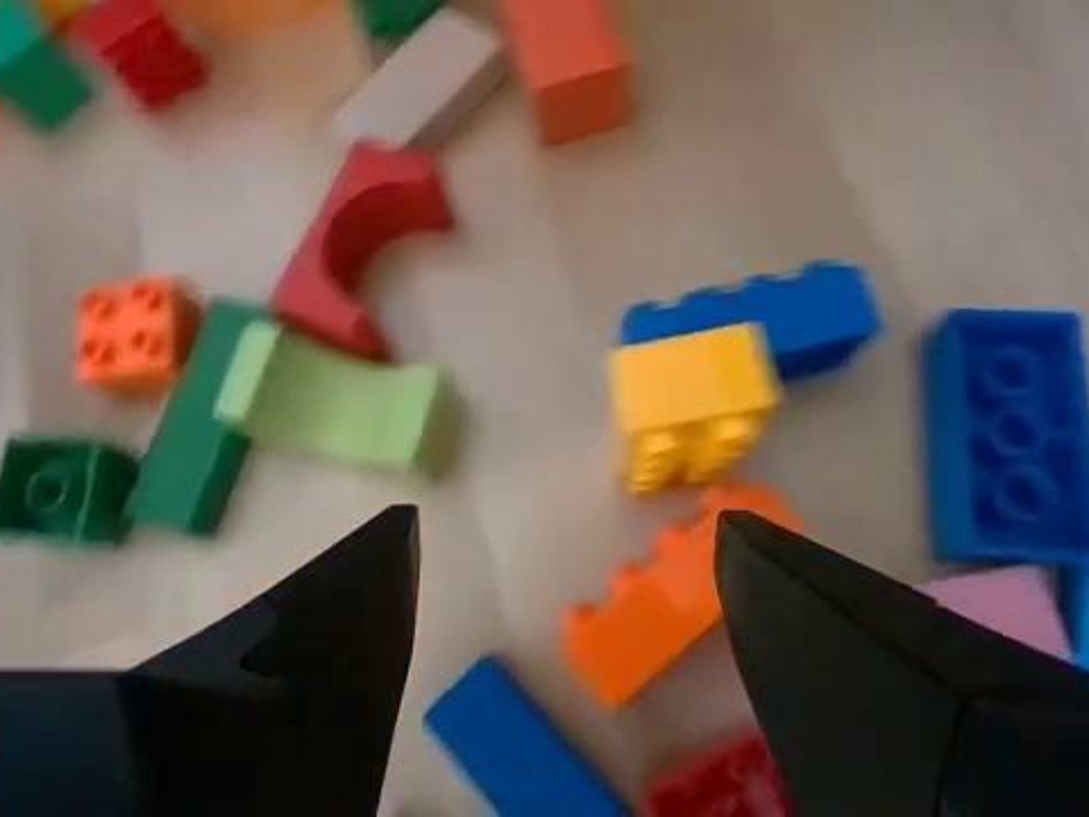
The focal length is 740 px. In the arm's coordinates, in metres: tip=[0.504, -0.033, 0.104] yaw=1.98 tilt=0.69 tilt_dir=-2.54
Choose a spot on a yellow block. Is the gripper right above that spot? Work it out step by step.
Yellow block: at (693, 407)
Going straight down, the gripper lands at: (578, 602)
Error right in the picture ~ 0.028 m
Error up in the picture ~ 0.035 m
Picture right, in the arm's axes = (cos(yaw), sin(yaw)) = (cos(1.98), sin(1.98)) = (-0.398, 0.917)
Picture up, in the arm's axes = (-sin(yaw), cos(yaw)) = (-0.917, -0.398)
Move = error right * picture right + error up * picture up = 0.028 * (-0.398, 0.917) + 0.035 * (-0.917, -0.398) = (-0.043, 0.012) m
Goal = tip + move = (0.504, -0.033) + (-0.043, 0.012) = (0.461, -0.021) m
Length of the move = sqrt((-0.043)**2 + 0.012**2) = 0.045 m
Lined up (within 0.02 m)? 0.045 >= 0.02, so no
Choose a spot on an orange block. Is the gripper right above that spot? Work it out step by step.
Orange block: at (652, 618)
Going straight down, the gripper lands at: (578, 602)
Error right in the picture ~ 0.018 m
Error up in the picture ~ -0.007 m
Picture right, in the arm's axes = (cos(yaw), sin(yaw)) = (cos(1.98), sin(1.98)) = (-0.398, 0.917)
Picture up, in the arm's axes = (-sin(yaw), cos(yaw)) = (-0.917, -0.398)
Move = error right * picture right + error up * picture up = 0.018 * (-0.398, 0.917) + (-0.007) * (-0.917, -0.398) = (-0.001, 0.019) m
Goal = tip + move = (0.504, -0.033) + (-0.001, 0.019) = (0.503, -0.014) m
Length of the move = sqrt((-0.001)**2 + 0.019**2) = 0.019 m
Lined up (within 0.02 m)? 0.019 < 0.02, so yes
